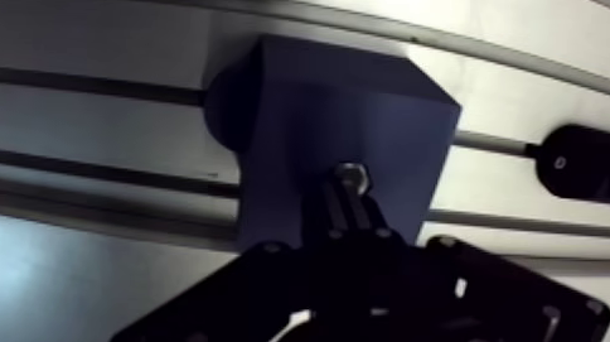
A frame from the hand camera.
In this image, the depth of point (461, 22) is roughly 9 inches.
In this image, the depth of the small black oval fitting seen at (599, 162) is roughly 10 inches.
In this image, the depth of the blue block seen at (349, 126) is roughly 7 inches.
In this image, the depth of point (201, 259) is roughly 10 inches.
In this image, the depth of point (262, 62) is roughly 7 inches.
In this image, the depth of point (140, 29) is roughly 8 inches.
